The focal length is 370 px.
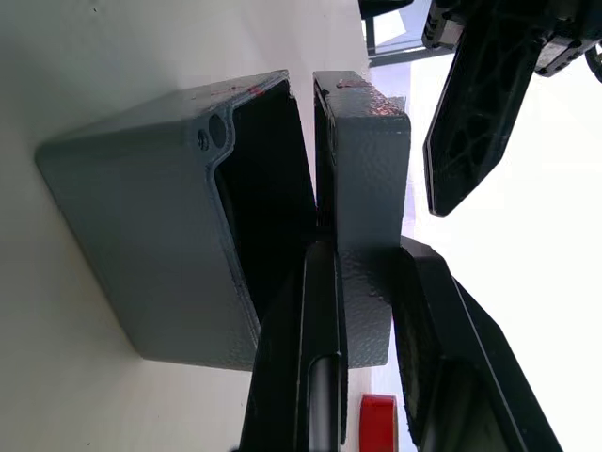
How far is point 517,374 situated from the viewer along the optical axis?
0.059 metres

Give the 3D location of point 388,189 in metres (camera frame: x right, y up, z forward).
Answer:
(0.019, 0.007, 0.080)

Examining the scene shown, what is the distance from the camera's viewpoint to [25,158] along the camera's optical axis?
0.276 feet

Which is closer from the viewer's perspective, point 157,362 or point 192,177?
point 192,177

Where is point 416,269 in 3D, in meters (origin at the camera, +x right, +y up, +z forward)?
(0.023, -0.009, 0.076)

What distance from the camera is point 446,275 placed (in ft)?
0.242

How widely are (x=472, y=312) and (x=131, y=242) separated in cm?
7.8

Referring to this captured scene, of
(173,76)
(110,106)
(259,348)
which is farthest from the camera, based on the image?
(173,76)

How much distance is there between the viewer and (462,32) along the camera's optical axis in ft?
0.449

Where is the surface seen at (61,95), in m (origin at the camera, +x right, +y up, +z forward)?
(-0.062, 0.033, 0.095)

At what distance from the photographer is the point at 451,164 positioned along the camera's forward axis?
0.438ft

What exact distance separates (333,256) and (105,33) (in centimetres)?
9.7

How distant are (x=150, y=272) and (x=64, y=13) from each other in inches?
2.85

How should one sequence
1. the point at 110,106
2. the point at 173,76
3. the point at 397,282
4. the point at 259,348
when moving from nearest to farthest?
the point at 259,348, the point at 397,282, the point at 110,106, the point at 173,76

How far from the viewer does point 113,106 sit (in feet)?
0.367

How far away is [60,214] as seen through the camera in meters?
0.092

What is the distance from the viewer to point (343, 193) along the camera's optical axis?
8.0cm

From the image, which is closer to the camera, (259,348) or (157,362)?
(259,348)

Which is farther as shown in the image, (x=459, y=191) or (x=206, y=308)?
(x=459, y=191)

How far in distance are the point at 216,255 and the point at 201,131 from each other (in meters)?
0.029

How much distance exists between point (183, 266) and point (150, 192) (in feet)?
0.066

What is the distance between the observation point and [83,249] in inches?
3.81

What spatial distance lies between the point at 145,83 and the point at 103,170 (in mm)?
58
